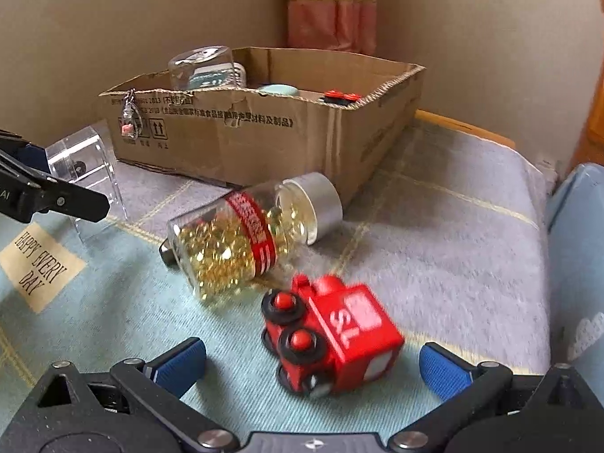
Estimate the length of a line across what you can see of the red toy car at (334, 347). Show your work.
Physical size ~ 5.6 cm
Edges: (303, 275), (353, 388)
Size in pixels = sqrt((353 - 303)**2 + (388 - 275)**2) = 124 px
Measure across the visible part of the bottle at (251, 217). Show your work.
Physical size ~ 4.4 cm
Edges: (239, 190), (274, 265)
Size in pixels = sqrt((274 - 239)**2 + (265 - 190)**2) = 83 px
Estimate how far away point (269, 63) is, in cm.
40.1
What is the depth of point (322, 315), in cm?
13.5
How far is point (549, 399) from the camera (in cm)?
6.4
